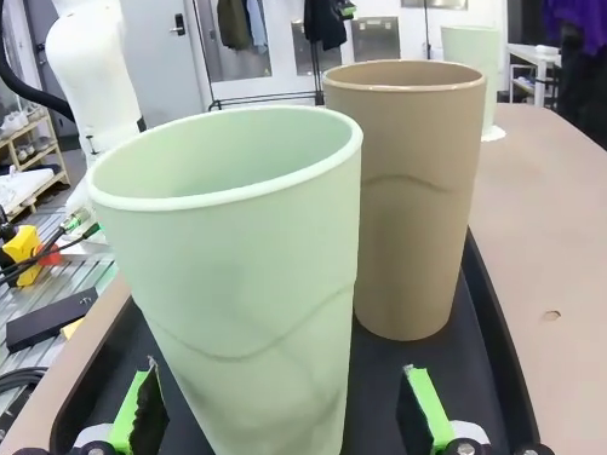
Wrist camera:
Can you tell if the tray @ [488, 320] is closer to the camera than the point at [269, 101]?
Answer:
yes
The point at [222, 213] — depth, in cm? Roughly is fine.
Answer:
10cm.
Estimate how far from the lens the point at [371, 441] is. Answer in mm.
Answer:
Around 203mm.
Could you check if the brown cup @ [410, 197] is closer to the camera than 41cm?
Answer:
yes
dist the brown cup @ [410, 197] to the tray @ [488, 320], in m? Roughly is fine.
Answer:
It comes to 0.11m.
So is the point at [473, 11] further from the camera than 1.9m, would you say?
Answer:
yes
